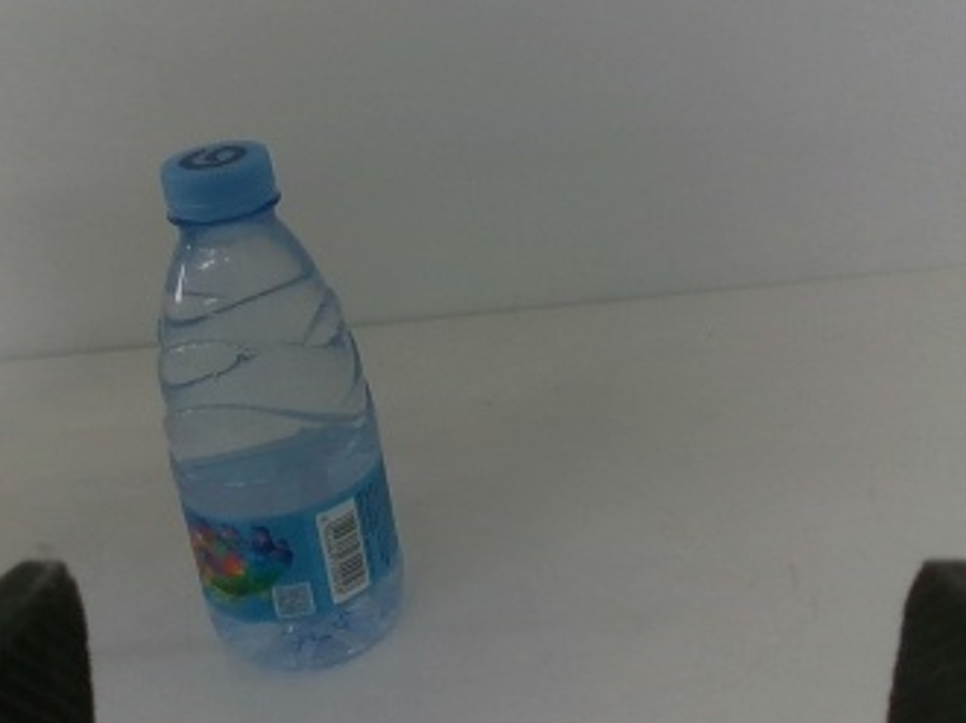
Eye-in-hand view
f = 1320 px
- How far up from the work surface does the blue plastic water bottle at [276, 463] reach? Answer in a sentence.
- I'd say 162 mm.
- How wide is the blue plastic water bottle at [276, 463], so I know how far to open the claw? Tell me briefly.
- 60 mm, roughly.
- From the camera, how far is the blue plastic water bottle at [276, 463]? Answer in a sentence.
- That's 387 mm.
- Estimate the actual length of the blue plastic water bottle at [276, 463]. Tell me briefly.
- Estimated 165 mm.
